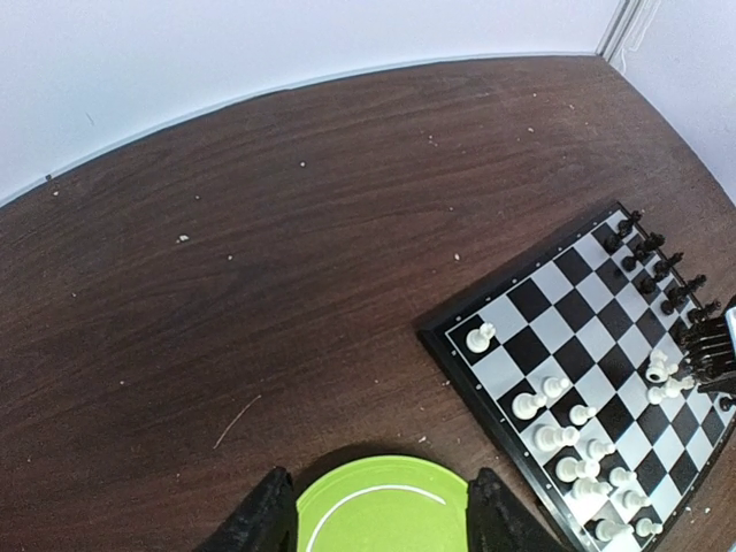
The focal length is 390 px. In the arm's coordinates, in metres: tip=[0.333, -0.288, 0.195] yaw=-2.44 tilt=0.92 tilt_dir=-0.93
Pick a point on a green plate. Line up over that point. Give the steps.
Green plate: at (380, 503)
Spot straight below the gripper: (361, 480)
Gap right in the picture: about 0.013 m
Gap up in the picture: about -0.017 m
Picture right, in the arm's axes = (cos(yaw), sin(yaw)) = (cos(-2.44), sin(-2.44)) = (-0.764, -0.645)
Picture up, in the arm's axes = (-sin(yaw), cos(yaw)) = (0.645, -0.764)
Move = gap right * picture right + gap up * picture up = 0.013 * (-0.764, -0.645) + (-0.017) * (0.645, -0.764) = (-0.021, 0.005) m
New position = tip + move = (0.333, -0.288) + (-0.021, 0.005) = (0.312, -0.283) m
Length of the move = sqrt((-0.021)^2 + 0.005^2) = 0.022 m
Lined up before the move (within 0.02 m)? 0.022 >= 0.02, so no
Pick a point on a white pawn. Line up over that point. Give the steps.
White pawn: at (478, 338)
Spot straight below the gripper: (361, 480)
Gap right in the picture: about 0.086 m
Gap up in the picture: about 0.103 m
Picture right, in the arm's axes = (cos(yaw), sin(yaw)) = (cos(-2.44), sin(-2.44)) = (-0.764, -0.645)
Picture up, in the arm's axes = (-sin(yaw), cos(yaw)) = (0.645, -0.764)
Move = gap right * picture right + gap up * picture up = 0.086 * (-0.764, -0.645) + 0.103 * (0.645, -0.764) = (0.001, -0.134) m
New position = tip + move = (0.333, -0.288) + (0.001, -0.134) = (0.334, -0.422) m
Length of the move = sqrt(0.001^2 + (-0.134)^2) = 0.134 m
Lined up before the move (within 0.02 m)? 0.134 >= 0.02, so no
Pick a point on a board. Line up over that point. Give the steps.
Board: at (570, 316)
Spot straight below the gripper: (361, 480)
Gap right in the picture: about 0.175 m
Gap up in the picture: about 0.124 m
Picture right, in the arm's axes = (cos(yaw), sin(yaw)) = (cos(-2.44), sin(-2.44)) = (-0.764, -0.645)
Picture up, in the arm's axes = (-sin(yaw), cos(yaw)) = (0.645, -0.764)
Move = gap right * picture right + gap up * picture up = 0.175 * (-0.764, -0.645) + 0.124 * (0.645, -0.764) = (-0.054, -0.208) m
New position = tip + move = (0.333, -0.288) + (-0.054, -0.208) = (0.279, -0.496) m
Length of the move = sqrt((-0.054)^2 + (-0.208)^2) = 0.215 m
Lined up before the move (within 0.02 m)? 0.215 >= 0.02, so no
